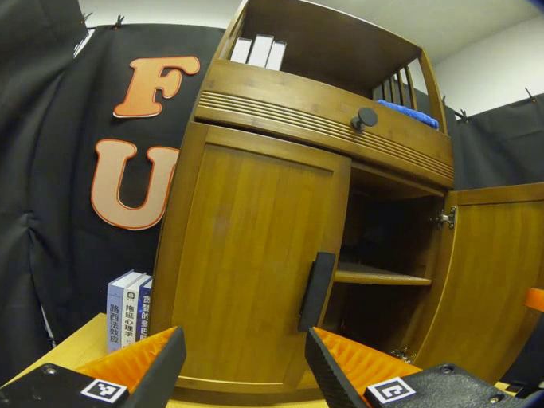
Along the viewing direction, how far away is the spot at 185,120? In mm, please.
736 millimetres
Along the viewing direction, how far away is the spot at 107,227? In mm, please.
688 millimetres
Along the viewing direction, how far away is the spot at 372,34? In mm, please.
581 millimetres
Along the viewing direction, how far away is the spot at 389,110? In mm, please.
446 millimetres
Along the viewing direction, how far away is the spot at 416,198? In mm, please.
567 millimetres
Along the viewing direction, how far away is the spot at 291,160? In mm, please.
387 millimetres
